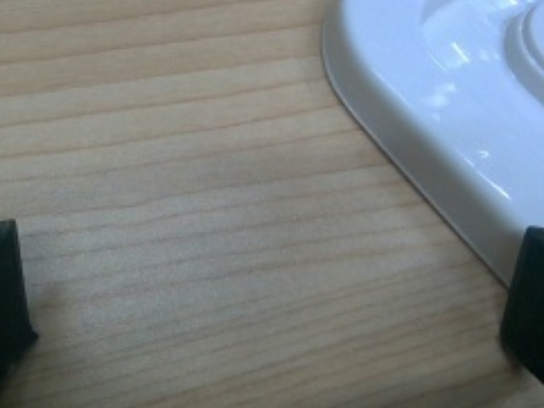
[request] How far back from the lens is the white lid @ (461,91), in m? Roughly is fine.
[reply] 0.11 m
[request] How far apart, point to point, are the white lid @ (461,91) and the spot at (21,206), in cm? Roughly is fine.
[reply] 10 cm
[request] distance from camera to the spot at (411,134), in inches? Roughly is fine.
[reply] 4 in
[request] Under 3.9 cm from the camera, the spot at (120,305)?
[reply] no
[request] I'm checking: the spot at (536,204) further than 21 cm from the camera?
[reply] no
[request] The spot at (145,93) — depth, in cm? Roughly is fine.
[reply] 12 cm
